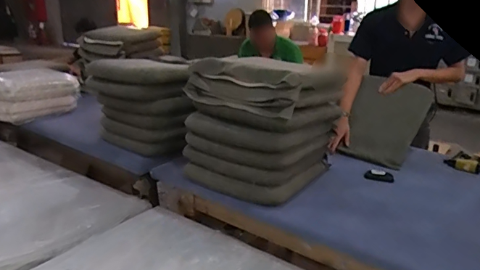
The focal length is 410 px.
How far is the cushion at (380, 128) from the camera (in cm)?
182.8
